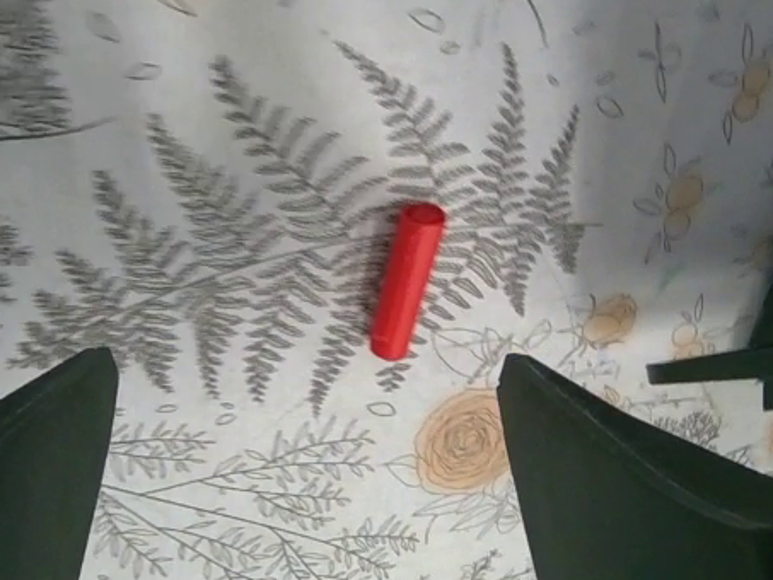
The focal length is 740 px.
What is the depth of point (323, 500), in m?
0.223
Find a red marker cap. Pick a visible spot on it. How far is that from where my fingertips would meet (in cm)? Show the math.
Where the fingertips would meet: at (310, 366), depth ≈ 14.9 cm
Red marker cap: at (405, 282), depth ≈ 18.8 cm
Ahead = object depth − fingertip depth = 18.8 − 14.9 = 3.9 cm
Right of the fingertips ≈ 2.4 cm
Down from the fingertips ≈ -1.7 cm
Distance = √(ahead² + right² + down²) = √(3.9² + 2.4² + (-1.7)²) = 4.9 cm
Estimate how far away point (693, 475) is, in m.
0.084
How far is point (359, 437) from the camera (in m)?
0.218
